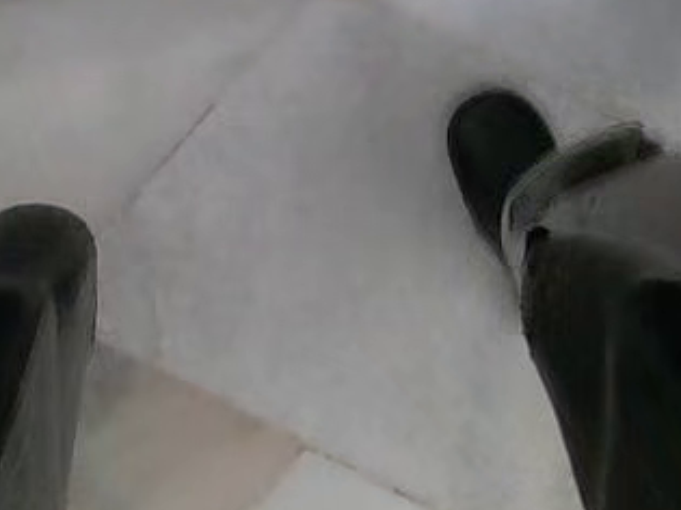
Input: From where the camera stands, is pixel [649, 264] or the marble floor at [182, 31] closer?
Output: pixel [649, 264]
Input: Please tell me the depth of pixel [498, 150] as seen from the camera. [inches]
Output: 23.1 in
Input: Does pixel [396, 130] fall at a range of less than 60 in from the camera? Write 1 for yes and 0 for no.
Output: 1
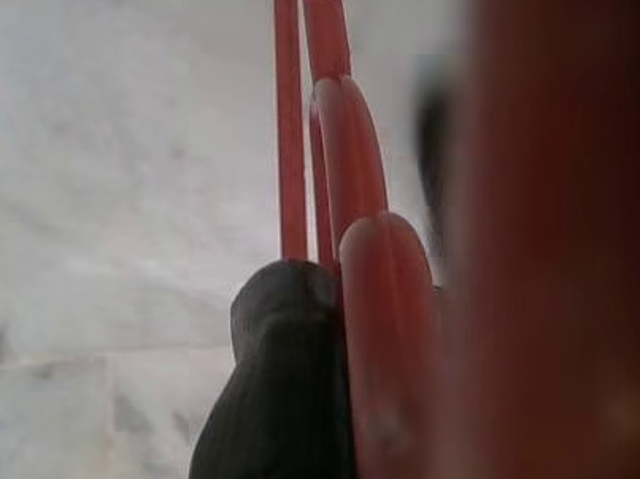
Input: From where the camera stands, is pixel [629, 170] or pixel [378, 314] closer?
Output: pixel [378, 314]
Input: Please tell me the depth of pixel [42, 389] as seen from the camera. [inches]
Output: 28.1 in
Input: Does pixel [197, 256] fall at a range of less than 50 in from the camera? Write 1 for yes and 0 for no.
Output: 1
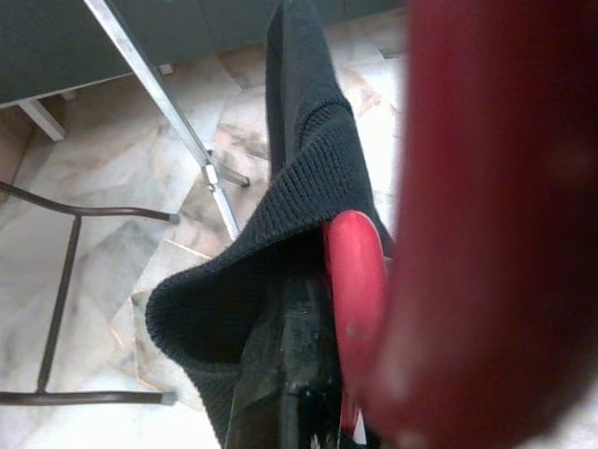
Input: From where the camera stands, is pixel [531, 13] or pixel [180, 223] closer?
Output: pixel [531, 13]
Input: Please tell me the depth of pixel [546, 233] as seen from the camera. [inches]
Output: 2.7 in
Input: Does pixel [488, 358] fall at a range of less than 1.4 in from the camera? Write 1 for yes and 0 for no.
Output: 0
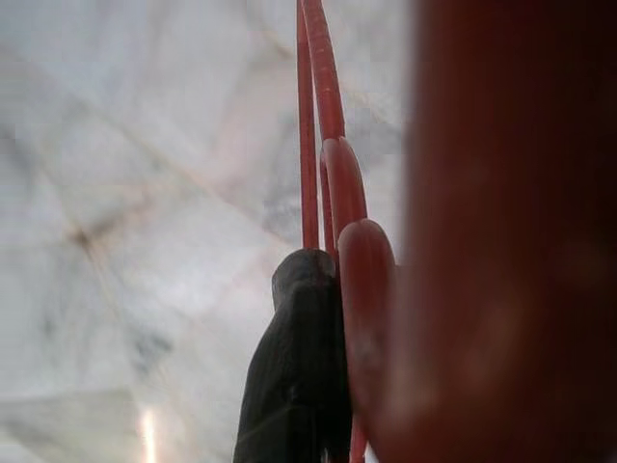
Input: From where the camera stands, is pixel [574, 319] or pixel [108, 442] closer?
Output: pixel [574, 319]
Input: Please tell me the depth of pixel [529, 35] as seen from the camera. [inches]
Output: 5.8 in
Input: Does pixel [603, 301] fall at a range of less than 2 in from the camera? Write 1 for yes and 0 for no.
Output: 0
